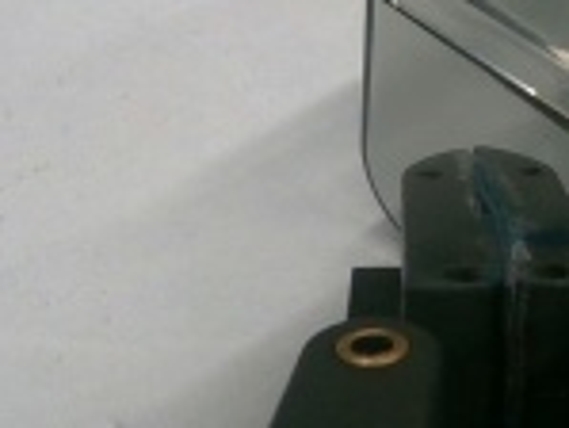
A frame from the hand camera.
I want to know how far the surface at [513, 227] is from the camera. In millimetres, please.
90 mm
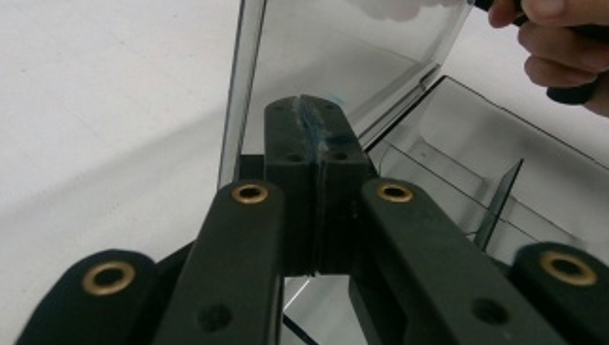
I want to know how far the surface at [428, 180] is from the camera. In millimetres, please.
240 mm
